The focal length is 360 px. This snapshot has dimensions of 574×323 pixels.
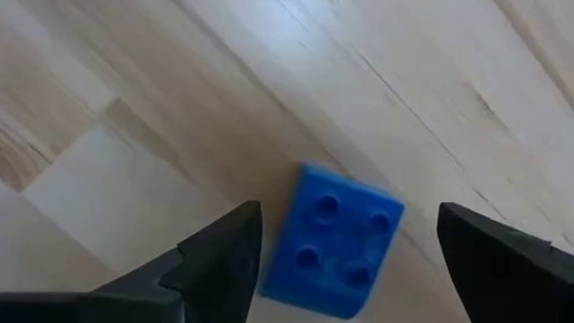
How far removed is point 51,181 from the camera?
120 millimetres

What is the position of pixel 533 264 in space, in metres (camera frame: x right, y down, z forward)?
(0.046, 0.019, 0.063)

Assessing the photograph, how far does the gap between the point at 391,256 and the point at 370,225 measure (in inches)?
1.15

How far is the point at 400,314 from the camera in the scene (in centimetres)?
13.1

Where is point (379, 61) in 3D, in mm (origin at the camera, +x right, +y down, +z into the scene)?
(31, -33, 117)

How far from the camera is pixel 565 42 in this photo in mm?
117

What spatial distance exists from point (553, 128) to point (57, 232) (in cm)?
17.4

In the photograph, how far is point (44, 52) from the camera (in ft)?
0.374

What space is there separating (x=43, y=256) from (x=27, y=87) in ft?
0.177

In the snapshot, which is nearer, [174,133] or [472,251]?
[472,251]

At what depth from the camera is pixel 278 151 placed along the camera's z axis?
12.0 cm

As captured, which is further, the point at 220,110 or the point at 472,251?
the point at 220,110

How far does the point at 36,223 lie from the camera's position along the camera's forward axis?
122 millimetres

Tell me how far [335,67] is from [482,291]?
0.252 feet

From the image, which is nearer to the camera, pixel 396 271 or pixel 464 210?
pixel 464 210

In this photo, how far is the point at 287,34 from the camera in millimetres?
115

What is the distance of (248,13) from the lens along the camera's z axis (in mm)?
113

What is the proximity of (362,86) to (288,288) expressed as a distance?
0.224 feet

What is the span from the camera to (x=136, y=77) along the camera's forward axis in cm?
11.6

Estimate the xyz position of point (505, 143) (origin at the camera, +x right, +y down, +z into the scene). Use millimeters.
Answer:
(78, -6, 122)

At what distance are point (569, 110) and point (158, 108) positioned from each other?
14.3 cm
